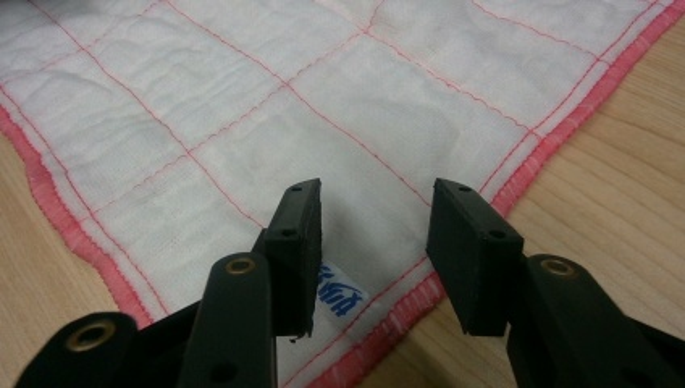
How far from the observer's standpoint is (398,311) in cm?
10.1

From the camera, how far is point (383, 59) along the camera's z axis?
0.149 meters

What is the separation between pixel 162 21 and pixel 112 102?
5.2cm

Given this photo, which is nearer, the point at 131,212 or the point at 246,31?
the point at 131,212

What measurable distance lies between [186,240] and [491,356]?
0.100 meters

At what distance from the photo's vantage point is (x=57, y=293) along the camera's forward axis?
0.367ft

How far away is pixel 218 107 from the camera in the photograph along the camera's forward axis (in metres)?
0.143

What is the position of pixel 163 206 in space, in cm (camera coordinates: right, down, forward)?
(-6.3, 0.4, 12.3)

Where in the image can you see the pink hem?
[556, 133]

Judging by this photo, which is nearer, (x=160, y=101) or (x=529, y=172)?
(x=529, y=172)

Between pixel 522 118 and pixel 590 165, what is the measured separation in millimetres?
28

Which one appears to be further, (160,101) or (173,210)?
(160,101)

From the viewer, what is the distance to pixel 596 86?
0.134 metres

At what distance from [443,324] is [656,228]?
7.4 cm

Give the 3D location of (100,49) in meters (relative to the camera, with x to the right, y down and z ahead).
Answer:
(-0.115, -0.069, 0.166)

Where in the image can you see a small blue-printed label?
(340, 291)

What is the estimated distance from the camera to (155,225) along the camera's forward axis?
0.394 ft

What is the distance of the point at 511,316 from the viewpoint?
70mm

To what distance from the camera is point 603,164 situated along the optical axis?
0.119 meters
